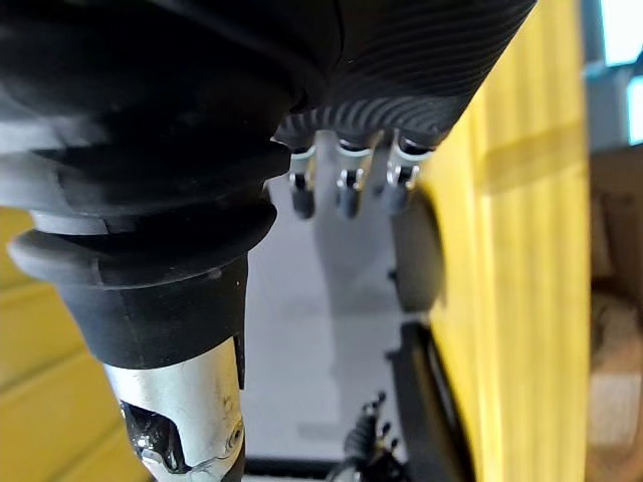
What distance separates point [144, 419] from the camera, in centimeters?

around 9.3 centimeters

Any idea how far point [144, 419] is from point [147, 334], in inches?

around 1.4 inches

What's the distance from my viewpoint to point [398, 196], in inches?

around 7.5 inches

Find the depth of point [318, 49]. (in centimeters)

around 5.9 centimeters

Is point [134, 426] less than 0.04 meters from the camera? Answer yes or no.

no

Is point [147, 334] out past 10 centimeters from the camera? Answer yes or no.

no

